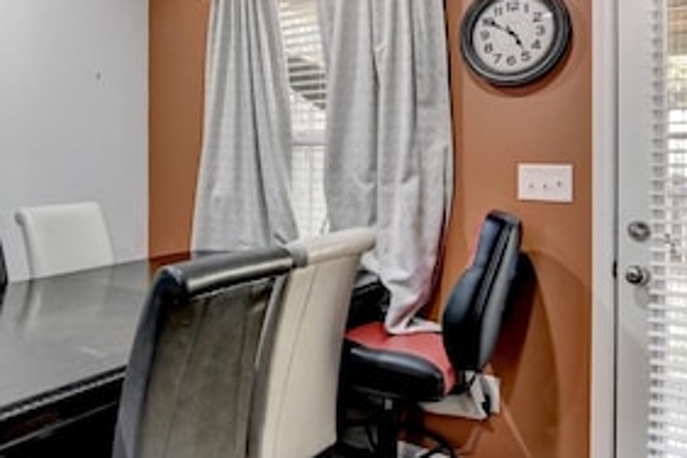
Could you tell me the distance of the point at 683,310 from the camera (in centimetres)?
228

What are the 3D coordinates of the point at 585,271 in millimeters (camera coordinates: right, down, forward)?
(813, 131, 2454)

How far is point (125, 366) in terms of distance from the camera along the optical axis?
1.57 metres

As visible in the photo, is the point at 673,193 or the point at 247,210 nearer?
the point at 673,193

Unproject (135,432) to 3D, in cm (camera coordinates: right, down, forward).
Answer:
(-46, 43, 141)

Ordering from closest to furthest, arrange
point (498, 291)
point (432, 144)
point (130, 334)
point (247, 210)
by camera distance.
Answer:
point (130, 334)
point (498, 291)
point (432, 144)
point (247, 210)

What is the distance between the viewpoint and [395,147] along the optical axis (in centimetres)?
273

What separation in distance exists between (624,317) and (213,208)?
188cm

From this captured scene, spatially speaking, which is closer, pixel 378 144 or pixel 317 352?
pixel 317 352

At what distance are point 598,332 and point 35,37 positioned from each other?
2.80 metres

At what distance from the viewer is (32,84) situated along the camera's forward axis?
307cm

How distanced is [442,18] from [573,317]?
1.21 m

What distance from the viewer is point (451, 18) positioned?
2650mm

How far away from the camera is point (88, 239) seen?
112 inches

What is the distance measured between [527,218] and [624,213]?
33cm

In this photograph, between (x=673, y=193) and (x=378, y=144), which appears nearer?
(x=673, y=193)

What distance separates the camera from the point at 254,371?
1.77 m

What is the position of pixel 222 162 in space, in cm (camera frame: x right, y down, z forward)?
(-63, -35, 327)

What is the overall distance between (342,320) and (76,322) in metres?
0.81

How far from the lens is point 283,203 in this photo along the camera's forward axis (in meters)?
3.16

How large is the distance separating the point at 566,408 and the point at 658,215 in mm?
750

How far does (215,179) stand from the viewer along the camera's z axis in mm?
3301

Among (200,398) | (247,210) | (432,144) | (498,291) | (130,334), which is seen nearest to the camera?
(200,398)
